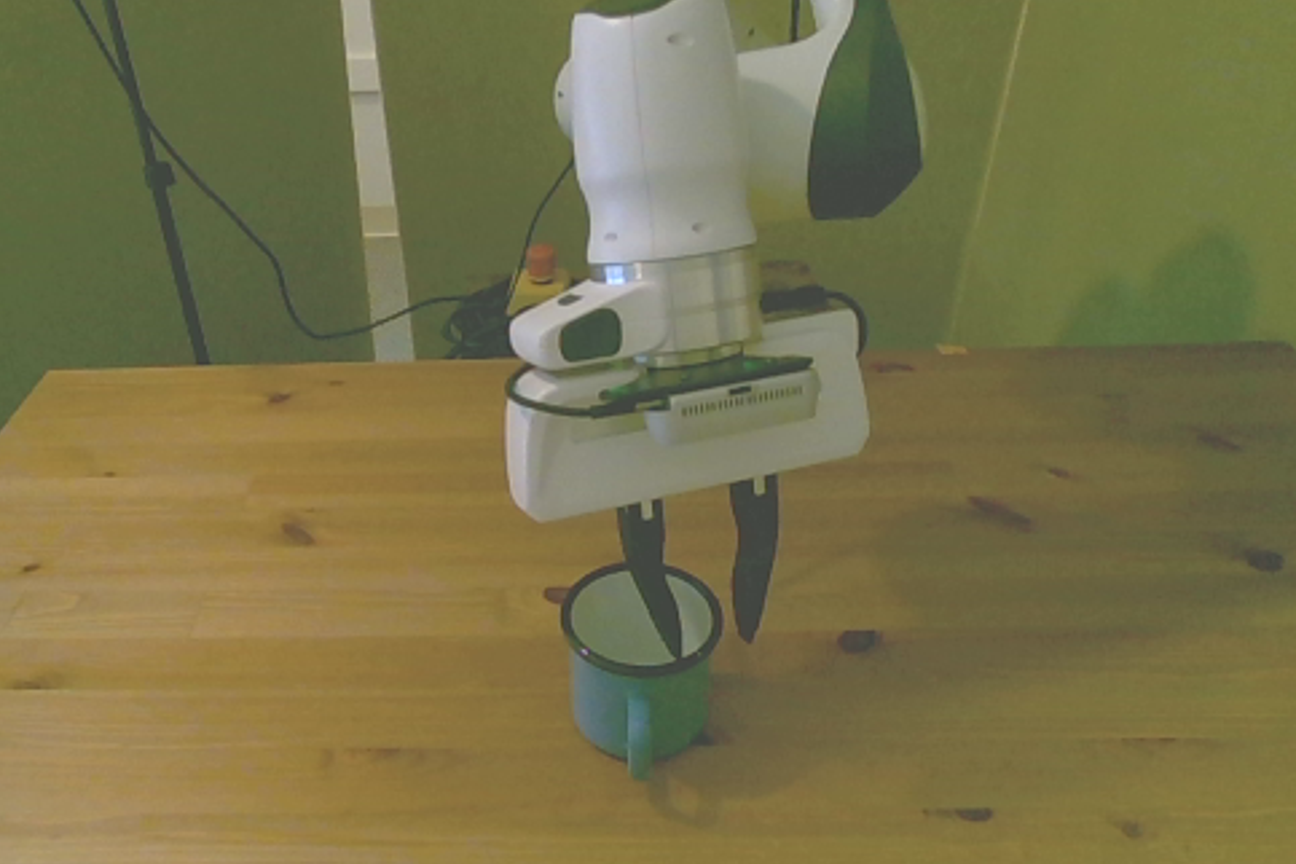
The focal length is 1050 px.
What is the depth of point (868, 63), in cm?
53.0
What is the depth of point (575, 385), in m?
0.51
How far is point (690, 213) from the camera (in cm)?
49.7
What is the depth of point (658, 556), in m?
0.56
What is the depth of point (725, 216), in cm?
50.3
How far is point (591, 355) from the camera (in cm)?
50.8
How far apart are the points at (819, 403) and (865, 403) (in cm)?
2.7
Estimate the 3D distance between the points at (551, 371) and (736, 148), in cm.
13.8
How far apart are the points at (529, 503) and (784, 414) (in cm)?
14.4
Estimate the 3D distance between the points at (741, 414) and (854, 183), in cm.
13.4
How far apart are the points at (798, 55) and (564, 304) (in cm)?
18.6
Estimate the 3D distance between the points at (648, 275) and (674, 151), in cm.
5.8
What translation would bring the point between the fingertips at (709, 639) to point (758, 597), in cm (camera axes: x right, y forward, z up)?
2.5, -1.1, 2.6
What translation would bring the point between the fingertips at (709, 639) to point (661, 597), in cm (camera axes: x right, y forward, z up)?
-3.1, -2.4, 2.8
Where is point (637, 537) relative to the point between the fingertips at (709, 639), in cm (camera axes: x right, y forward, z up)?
-4.5, -3.4, 6.1
